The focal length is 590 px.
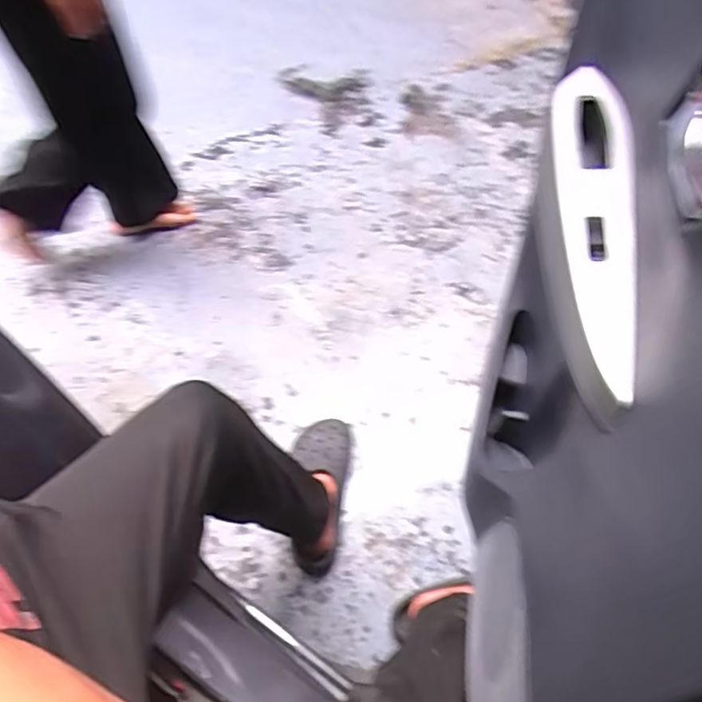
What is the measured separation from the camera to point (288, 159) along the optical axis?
1.65 m

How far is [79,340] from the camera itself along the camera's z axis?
1287mm

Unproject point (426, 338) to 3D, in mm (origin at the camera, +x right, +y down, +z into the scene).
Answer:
(170, -28, 1324)

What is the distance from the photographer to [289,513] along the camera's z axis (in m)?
0.84

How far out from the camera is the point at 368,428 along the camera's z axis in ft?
3.96

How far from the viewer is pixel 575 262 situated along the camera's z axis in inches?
18.10

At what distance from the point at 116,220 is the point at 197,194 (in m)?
0.23

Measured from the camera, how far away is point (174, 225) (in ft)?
4.76

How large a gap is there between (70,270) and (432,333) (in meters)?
0.86

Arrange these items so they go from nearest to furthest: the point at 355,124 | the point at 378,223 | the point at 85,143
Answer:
the point at 85,143, the point at 378,223, the point at 355,124

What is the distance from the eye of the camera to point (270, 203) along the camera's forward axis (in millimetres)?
1542

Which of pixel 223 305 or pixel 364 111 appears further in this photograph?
pixel 364 111

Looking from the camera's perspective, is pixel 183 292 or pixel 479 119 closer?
pixel 183 292

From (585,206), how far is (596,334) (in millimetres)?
116

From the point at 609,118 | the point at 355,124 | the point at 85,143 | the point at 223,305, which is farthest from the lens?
the point at 355,124

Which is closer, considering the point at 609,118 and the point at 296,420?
the point at 609,118

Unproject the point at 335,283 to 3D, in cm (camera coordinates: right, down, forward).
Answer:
(-3.7, -16.0, 139.7)

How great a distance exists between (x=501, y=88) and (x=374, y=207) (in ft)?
2.37

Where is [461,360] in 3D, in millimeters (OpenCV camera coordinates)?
(240, 20, 1280)

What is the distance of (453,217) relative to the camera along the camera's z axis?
5.082 feet

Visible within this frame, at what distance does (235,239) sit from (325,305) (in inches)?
12.02

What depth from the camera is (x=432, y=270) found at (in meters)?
1.45

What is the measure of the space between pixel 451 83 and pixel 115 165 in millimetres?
1122
